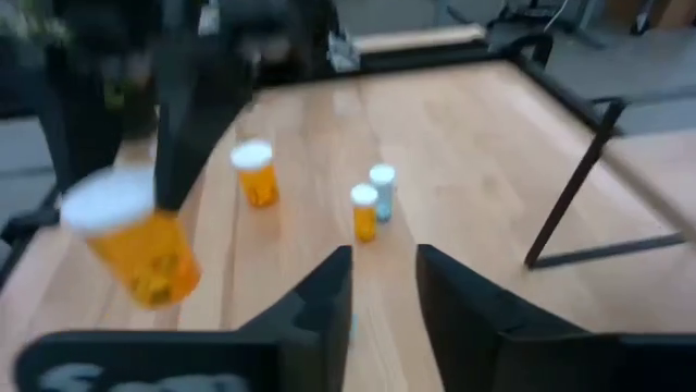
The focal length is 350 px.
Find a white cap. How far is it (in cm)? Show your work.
Pixel: (107, 203)
Edge pixels: (61, 205), (154, 197)
Apparent span = √((154 − 61)² + (205 − 197)²) = 93 px
Physical span ≈ 4.1 cm
Distance from the camera = focal length × physical span / apparent span = 350 × 4.1 / 93 = 15.4 cm
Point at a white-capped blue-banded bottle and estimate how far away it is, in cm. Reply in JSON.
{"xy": [383, 172], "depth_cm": 35.6}
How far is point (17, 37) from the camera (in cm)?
17.9
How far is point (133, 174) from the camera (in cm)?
17.9
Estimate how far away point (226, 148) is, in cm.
50.2
